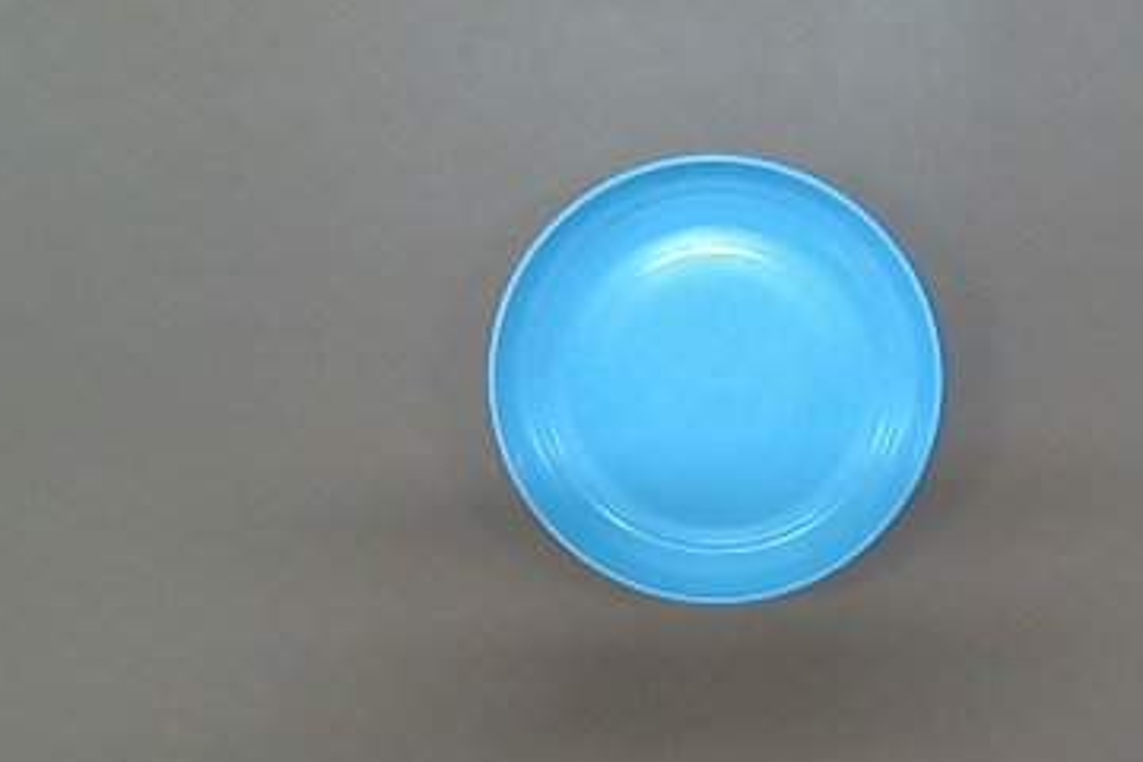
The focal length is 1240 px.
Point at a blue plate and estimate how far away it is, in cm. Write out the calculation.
Location: (715, 379)
Opposite edges: (487, 379), (944, 379)
Size in the image = 944 - 487 = 457 px
Physical size ≈ 19.9 cm
Distance = focal length * physical size / size in the image = 1240 * 19.9 / 457 = 54.0 cm
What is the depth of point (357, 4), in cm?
53.3
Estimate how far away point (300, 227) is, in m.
0.55
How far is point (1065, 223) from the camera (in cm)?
54.6
